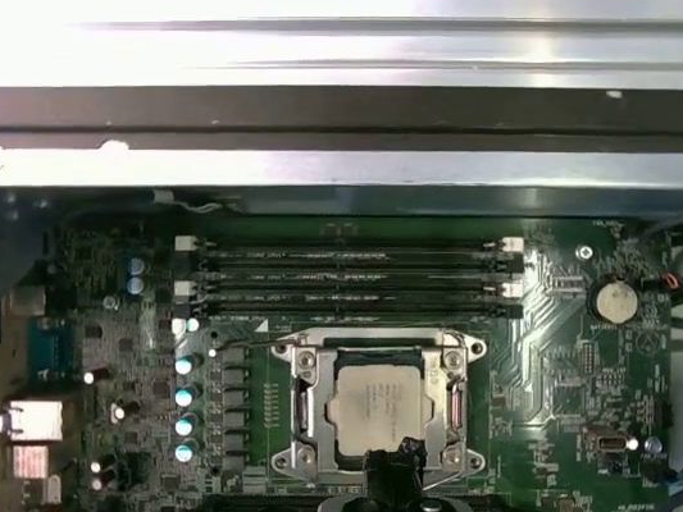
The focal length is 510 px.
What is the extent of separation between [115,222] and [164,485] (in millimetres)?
131

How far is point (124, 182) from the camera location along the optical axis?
98 millimetres

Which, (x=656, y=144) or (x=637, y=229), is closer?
(x=656, y=144)

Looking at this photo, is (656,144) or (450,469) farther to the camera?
(450,469)

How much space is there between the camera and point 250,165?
9.7 centimetres

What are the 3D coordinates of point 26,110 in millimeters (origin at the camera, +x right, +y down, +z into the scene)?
(-59, -27, 97)

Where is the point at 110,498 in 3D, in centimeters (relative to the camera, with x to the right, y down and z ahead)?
(-11.3, 11.9, 24.7)

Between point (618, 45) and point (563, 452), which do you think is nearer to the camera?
point (563, 452)

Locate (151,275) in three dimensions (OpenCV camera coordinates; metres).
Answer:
(-0.092, 0.010, 0.249)

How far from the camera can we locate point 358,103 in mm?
95

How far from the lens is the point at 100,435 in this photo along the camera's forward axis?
0.247 meters

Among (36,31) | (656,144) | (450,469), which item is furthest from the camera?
(36,31)

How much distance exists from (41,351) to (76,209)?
8.8cm

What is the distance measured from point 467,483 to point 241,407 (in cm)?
11.6

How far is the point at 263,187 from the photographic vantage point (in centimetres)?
10.0

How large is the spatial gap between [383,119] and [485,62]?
202 millimetres

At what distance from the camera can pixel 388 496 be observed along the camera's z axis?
0.126 metres

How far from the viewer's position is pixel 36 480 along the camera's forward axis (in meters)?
0.232

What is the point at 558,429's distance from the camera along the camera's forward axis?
24.2cm

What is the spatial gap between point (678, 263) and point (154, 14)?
0.982 feet

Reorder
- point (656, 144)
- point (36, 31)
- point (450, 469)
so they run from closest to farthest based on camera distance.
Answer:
point (656, 144), point (450, 469), point (36, 31)

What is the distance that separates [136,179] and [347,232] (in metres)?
0.155

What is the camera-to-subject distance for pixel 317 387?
236mm
